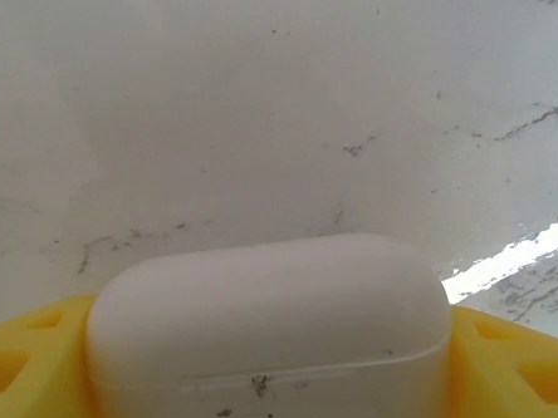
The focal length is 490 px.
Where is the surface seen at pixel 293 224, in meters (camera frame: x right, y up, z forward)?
(0.003, -0.003, 0.101)

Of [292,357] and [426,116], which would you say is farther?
[426,116]

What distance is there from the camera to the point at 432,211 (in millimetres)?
103

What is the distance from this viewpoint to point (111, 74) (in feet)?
0.297

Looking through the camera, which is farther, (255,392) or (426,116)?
(426,116)

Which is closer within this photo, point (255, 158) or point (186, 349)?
point (186, 349)

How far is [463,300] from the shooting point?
0.109m

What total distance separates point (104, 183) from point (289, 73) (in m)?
0.042

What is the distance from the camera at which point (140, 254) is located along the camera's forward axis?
100 mm

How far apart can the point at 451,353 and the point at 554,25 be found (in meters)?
0.067

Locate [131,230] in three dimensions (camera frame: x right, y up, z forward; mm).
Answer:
(-30, -4, 99)

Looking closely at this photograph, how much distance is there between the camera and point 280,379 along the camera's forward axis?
72 millimetres

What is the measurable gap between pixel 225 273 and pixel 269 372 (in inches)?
0.61

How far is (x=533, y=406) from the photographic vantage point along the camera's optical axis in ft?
0.201

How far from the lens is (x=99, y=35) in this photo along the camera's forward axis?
88 millimetres

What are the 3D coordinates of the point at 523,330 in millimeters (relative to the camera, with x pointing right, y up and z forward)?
(39, -19, 80)

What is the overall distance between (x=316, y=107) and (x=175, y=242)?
3.9 cm

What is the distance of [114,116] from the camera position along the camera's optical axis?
92 millimetres

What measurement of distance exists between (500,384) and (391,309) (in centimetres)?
1.6

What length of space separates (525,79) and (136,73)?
0.077 m

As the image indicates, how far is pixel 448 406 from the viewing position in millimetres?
79
